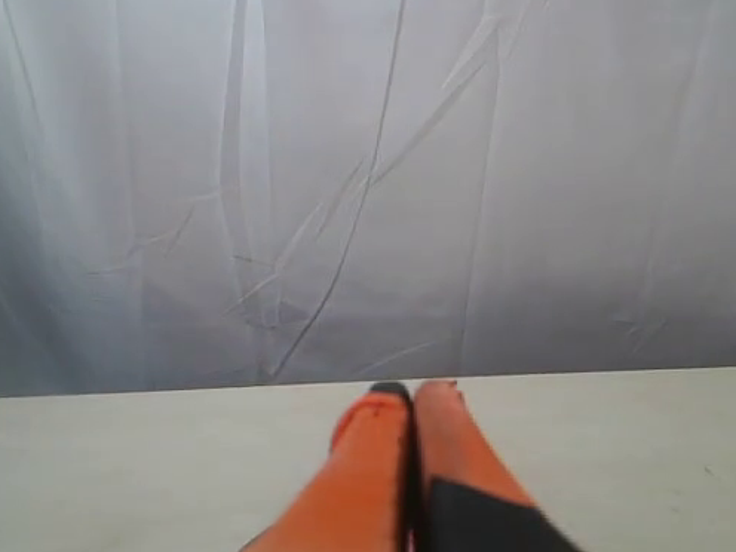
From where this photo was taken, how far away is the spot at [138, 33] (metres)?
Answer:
Close to 0.728 metres.
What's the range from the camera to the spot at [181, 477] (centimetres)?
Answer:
66.4 centimetres or so.
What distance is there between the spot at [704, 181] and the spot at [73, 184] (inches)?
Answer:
About 29.4 inches apart.
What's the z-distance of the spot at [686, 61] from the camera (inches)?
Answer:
Roughly 32.1 inches.
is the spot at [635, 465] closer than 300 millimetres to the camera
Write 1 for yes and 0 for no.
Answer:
0
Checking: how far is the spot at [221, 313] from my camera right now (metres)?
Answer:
Roughly 0.915 metres.
